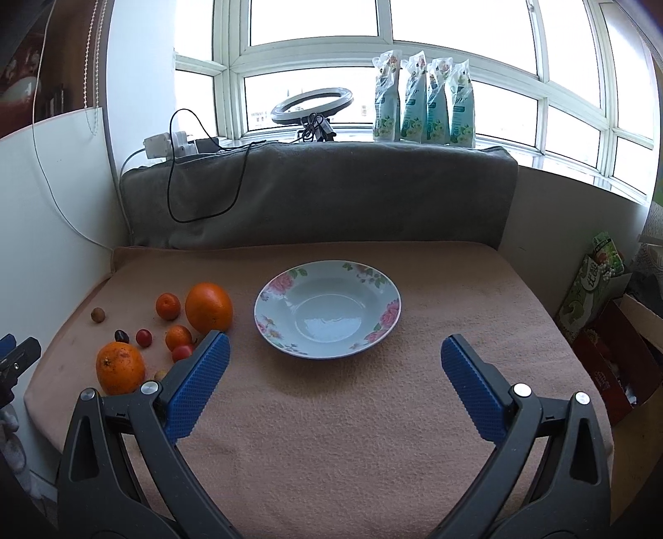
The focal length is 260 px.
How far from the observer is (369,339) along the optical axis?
26.4cm

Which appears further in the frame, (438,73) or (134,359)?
(438,73)

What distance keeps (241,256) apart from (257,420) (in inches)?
12.59

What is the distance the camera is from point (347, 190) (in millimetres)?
409

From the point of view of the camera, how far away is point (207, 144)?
0.446 m

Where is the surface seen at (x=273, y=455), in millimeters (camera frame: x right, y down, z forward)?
(-52, 169, 172)

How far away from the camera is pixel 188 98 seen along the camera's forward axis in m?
0.733

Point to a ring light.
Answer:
[311,107]

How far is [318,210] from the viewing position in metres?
0.425

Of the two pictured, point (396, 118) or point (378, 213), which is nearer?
point (378, 213)

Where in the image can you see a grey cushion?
[323,194]

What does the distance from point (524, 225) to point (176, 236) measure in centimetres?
75.0

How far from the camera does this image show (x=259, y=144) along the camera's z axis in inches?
16.00

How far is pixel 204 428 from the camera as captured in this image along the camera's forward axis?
0.188 meters

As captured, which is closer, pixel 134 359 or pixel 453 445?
pixel 453 445

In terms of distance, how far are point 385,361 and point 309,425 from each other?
108 millimetres

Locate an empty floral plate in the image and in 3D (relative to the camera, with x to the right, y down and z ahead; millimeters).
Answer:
(327, 314), at (-8, 69, 330)

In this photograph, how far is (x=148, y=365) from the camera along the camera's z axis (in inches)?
9.75

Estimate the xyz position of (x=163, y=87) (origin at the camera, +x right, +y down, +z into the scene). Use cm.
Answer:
(-50.4, -51.8, 49.8)

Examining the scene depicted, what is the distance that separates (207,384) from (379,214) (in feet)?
1.303
